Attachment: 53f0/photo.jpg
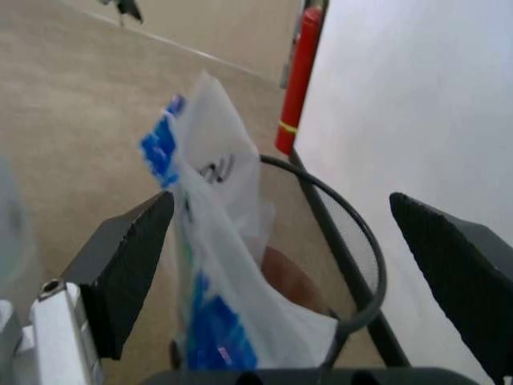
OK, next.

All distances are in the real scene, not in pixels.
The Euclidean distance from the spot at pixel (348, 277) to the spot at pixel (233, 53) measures 1797mm.
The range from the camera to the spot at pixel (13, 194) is 323mm.
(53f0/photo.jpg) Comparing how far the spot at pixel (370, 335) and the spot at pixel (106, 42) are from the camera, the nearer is the spot at pixel (370, 335).
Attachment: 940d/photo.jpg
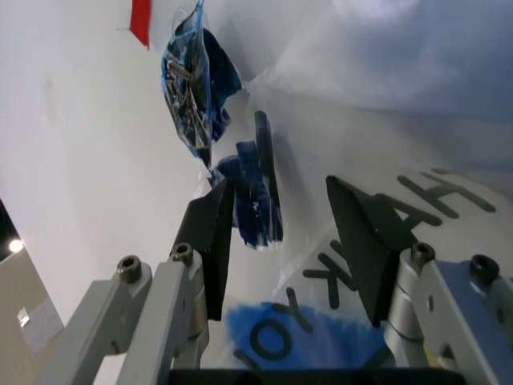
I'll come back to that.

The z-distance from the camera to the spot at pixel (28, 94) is 410mm.
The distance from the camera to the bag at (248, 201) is 145mm.
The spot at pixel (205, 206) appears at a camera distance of 115mm.
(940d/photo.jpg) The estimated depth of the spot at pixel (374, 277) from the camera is 96mm.
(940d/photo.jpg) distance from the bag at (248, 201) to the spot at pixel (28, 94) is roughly 458mm
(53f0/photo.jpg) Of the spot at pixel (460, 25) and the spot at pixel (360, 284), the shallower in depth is the spot at pixel (460, 25).
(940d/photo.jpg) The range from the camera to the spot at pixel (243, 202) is 146mm.
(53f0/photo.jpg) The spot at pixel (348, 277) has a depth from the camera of 660mm.
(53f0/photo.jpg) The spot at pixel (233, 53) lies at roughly 2101mm from the camera.
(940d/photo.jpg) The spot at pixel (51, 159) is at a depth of 425mm.
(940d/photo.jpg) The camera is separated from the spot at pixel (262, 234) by 145mm.
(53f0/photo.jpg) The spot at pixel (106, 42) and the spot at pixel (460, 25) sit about 1930mm from each other.
